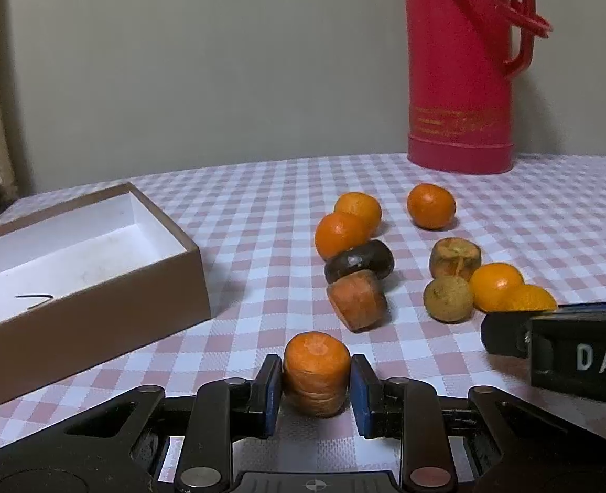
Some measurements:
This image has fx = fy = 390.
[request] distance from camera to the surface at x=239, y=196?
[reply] I'd estimate 44.0 centimetres.
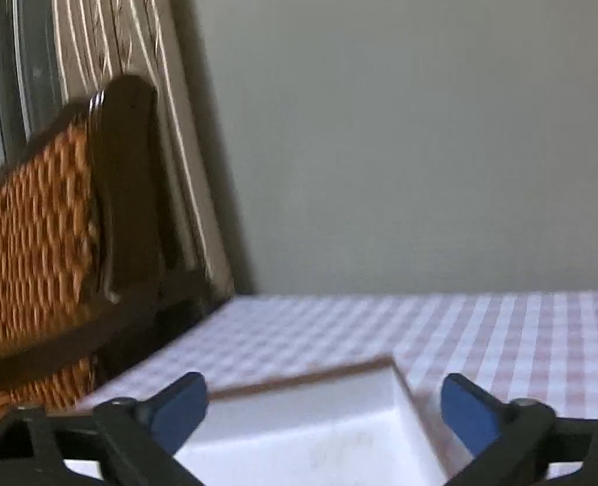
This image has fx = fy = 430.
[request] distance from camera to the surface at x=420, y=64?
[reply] I'd estimate 48.5 centimetres.
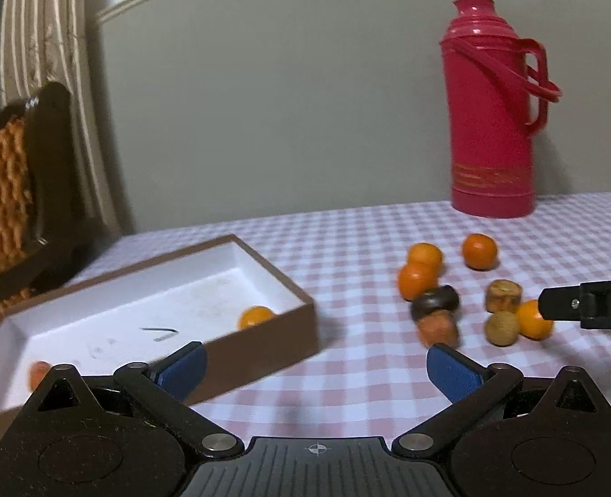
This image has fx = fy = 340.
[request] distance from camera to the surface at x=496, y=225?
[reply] I'd estimate 44.0 centimetres.
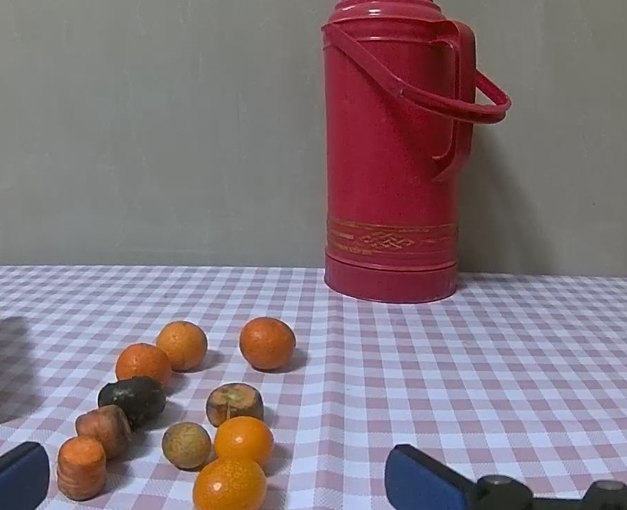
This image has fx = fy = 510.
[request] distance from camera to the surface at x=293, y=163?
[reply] I'd estimate 66.1 centimetres.
